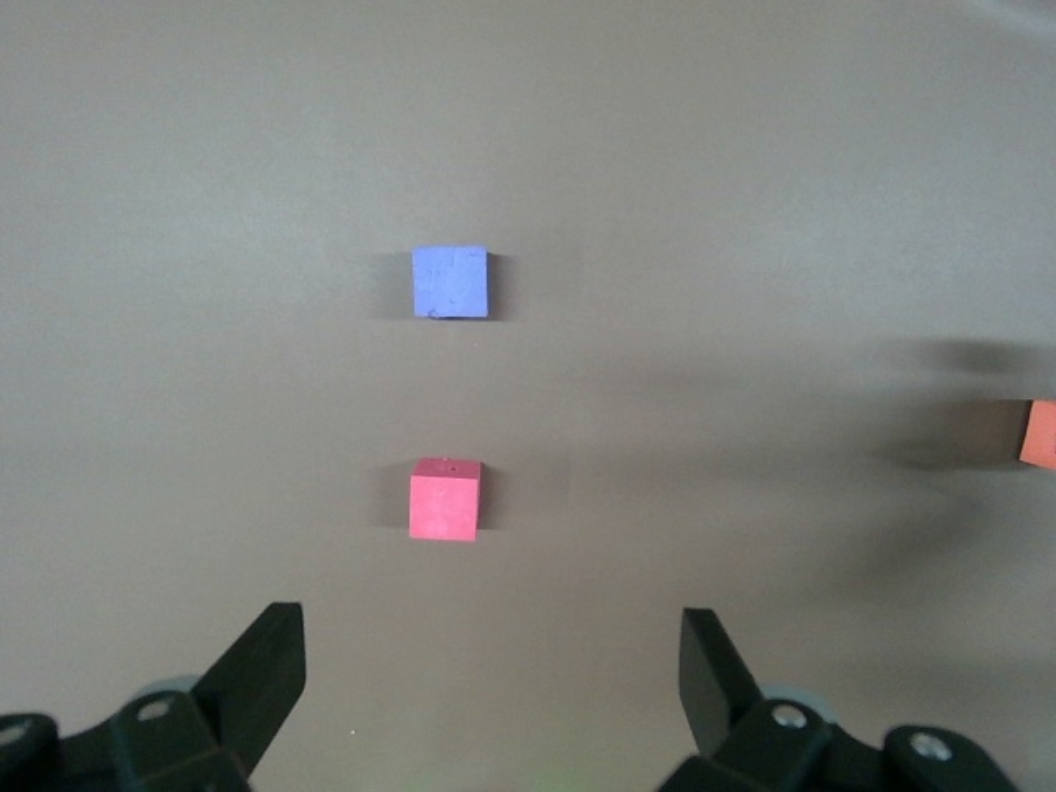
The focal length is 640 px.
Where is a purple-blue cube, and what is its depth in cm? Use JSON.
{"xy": [451, 281], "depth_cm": 53.9}
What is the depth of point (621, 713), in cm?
67.9
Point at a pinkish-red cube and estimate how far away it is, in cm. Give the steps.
Pixel: (444, 500)
Edge pixels: (443, 541), (447, 458)
Size in the image = sqrt((447 - 443)**2 + (541 - 458)**2) = 83 px
True size ~ 7.7 cm
Depth = focal length * true size / size in the image = 640 * 7.7 / 83 = 59.4 cm
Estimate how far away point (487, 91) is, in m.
0.57
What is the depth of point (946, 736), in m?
0.10
